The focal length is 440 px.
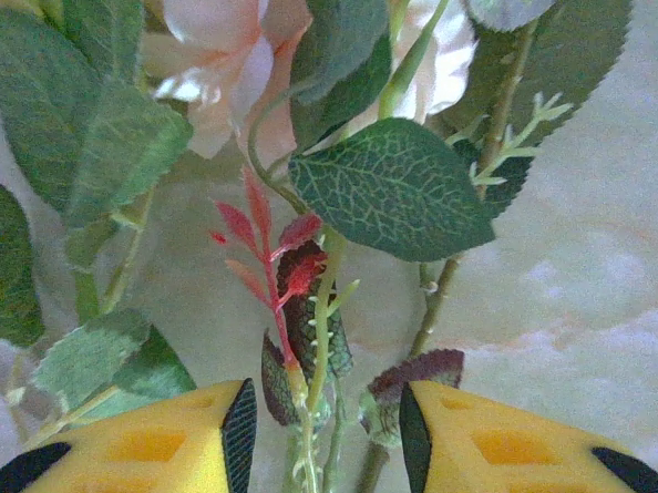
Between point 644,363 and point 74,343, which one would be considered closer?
point 74,343

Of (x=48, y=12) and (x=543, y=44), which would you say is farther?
(x=543, y=44)

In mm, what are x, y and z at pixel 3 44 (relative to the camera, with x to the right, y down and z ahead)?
(-79, -49, 103)

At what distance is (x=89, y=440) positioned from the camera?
0.066 metres

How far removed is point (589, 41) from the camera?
0.399 feet

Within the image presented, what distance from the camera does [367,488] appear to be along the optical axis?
12.6 cm

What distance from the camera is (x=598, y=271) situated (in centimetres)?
13.6

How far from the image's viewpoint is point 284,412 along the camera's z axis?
0.108 meters

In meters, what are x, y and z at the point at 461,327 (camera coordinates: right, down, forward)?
(0.039, 0.024, 0.131)

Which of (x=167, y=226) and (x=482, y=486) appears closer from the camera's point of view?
(x=482, y=486)

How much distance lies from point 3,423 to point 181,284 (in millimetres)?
59

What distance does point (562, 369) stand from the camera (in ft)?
0.439

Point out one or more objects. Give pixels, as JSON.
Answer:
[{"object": "thin green stems", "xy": [321, 339]}]

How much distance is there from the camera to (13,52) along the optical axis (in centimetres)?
10.2

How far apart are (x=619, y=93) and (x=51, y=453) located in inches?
6.78

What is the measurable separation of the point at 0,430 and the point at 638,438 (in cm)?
18.5

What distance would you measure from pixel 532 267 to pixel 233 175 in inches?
3.70

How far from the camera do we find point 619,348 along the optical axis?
0.136 metres
